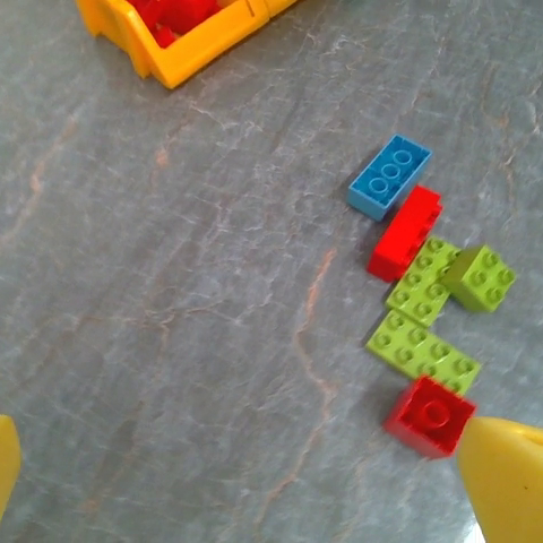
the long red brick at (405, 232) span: 7.1 cm.
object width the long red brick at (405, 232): 2.5 cm.
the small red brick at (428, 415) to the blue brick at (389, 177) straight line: 17.2 cm.
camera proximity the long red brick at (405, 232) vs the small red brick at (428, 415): The small red brick.
